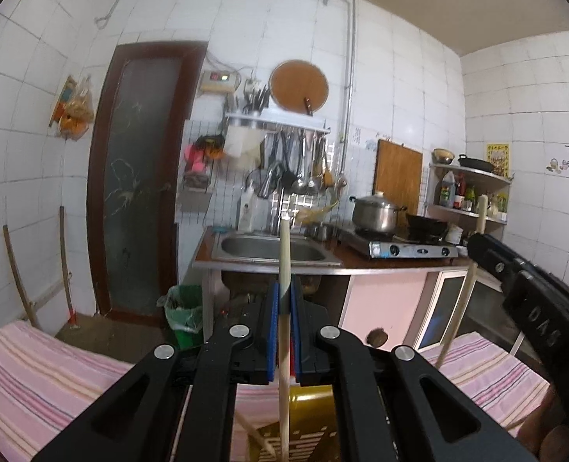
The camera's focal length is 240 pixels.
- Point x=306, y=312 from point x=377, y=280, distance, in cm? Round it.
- 104 cm
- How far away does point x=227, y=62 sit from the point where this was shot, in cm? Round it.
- 114 cm
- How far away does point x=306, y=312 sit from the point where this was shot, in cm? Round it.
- 9 cm
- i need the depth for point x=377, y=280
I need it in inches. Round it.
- 40 in
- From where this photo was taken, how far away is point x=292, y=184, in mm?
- 1239 mm
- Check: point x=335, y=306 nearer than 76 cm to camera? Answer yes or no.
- No
